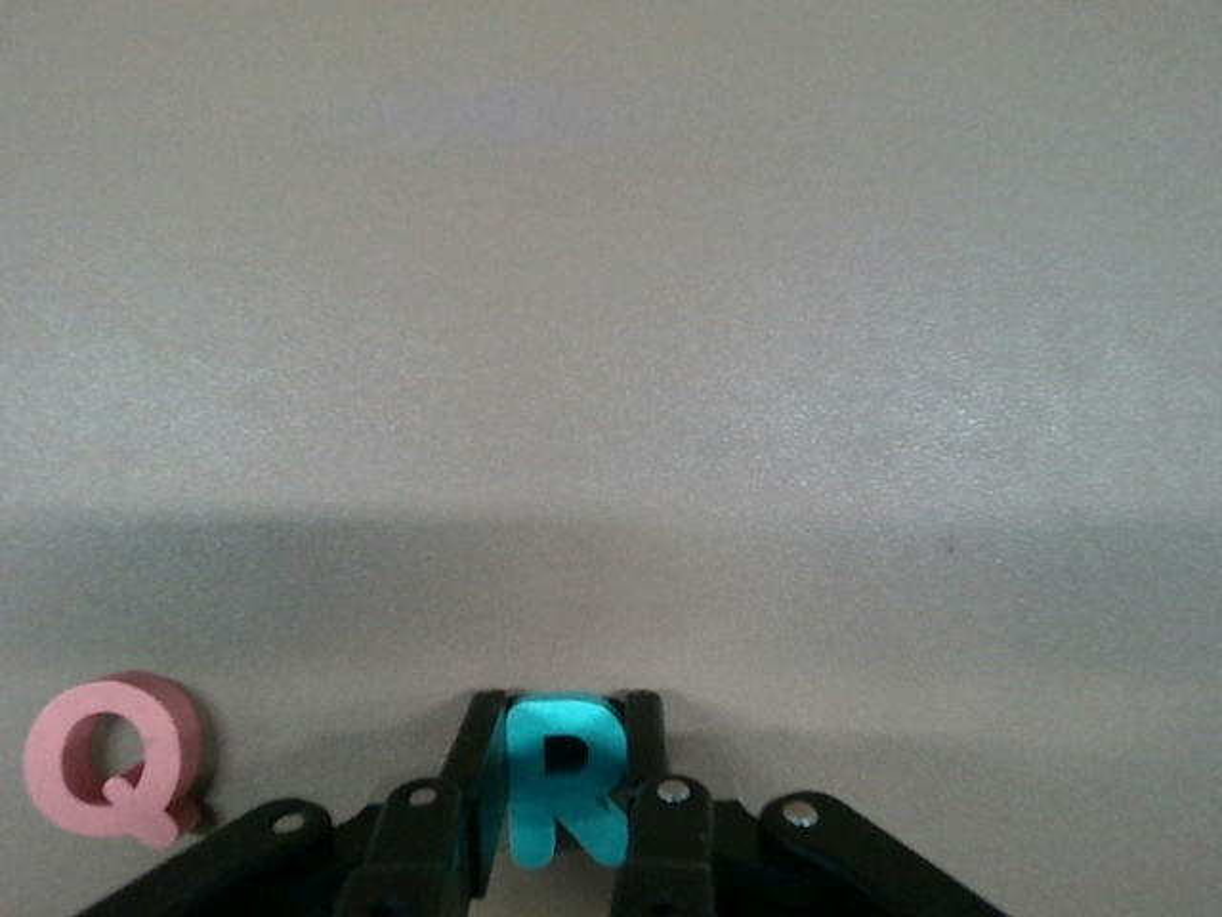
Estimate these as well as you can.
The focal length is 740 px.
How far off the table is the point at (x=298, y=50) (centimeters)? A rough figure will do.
0 cm.
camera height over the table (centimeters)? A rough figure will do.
16 cm.
